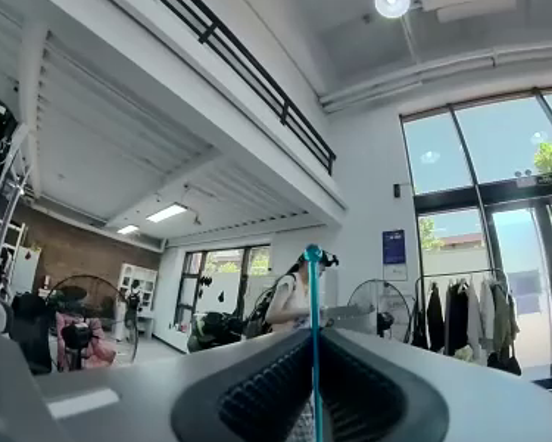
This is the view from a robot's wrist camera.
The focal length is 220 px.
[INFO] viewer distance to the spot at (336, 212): 2.99 metres
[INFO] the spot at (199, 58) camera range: 1.47 metres
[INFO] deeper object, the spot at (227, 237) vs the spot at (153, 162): the spot at (227, 237)
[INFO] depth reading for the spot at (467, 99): 2.55 metres
